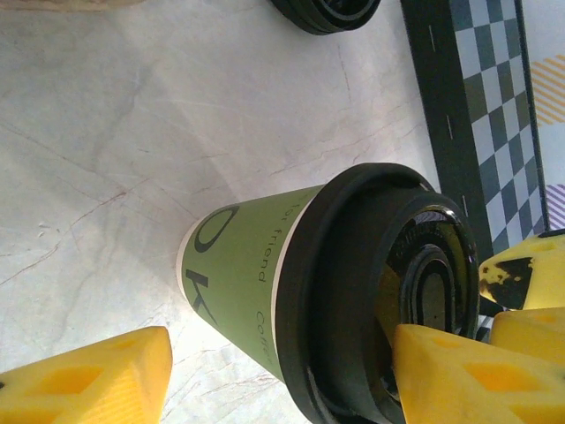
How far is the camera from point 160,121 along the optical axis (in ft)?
0.573

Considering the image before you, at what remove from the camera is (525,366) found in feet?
0.219

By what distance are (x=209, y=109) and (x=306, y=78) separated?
0.269ft

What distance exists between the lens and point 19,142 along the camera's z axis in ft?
0.455

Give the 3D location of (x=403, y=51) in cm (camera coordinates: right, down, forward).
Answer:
(11.4, -14.7, 31.3)

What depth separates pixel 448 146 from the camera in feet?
1.087

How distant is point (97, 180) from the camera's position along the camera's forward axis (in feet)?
0.514

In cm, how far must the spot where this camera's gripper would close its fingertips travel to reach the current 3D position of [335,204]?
4.1

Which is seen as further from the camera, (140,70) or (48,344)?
(140,70)

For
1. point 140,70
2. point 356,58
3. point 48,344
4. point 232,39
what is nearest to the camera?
point 48,344

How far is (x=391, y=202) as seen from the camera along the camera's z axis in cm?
9.7

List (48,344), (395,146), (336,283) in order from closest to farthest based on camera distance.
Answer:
1. (336,283)
2. (48,344)
3. (395,146)

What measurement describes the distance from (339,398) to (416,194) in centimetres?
6.0

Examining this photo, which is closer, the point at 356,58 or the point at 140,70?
the point at 140,70

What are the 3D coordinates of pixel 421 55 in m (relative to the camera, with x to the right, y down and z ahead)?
(0.132, -0.145, 0.316)

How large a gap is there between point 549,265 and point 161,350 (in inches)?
6.12

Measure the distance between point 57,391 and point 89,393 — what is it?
14 mm

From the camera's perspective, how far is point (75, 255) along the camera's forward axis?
0.151 m

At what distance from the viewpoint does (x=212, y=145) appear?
193 mm

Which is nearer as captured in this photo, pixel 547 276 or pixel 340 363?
pixel 340 363

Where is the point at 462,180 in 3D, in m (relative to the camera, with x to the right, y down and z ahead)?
(0.179, -0.032, 0.335)

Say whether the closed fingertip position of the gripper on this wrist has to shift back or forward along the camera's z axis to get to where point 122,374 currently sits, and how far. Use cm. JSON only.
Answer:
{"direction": "back", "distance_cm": 2.6}

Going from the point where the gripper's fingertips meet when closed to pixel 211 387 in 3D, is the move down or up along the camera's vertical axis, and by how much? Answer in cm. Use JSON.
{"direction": "down", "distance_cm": 6.2}

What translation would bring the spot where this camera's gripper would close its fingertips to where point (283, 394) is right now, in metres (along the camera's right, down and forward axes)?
(0.003, 0.083, 0.131)

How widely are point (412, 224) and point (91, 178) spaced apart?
13.6 centimetres

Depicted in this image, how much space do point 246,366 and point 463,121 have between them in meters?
0.277

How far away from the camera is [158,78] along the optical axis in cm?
17.4
